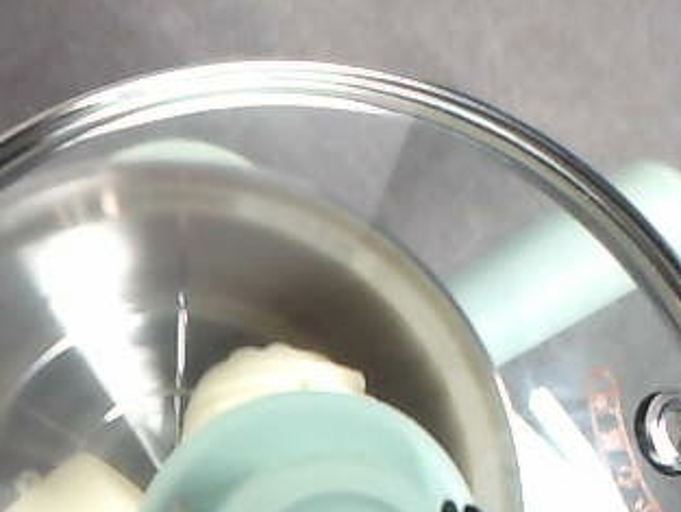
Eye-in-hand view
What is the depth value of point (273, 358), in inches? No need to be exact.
Around 7in
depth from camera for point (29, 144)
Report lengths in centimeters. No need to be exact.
Around 15cm
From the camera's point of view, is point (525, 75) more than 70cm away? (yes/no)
No
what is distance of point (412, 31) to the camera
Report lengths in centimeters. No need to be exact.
Around 40cm
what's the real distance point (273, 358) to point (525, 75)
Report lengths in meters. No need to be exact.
Around 0.25m
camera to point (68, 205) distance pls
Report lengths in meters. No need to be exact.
Around 0.16m
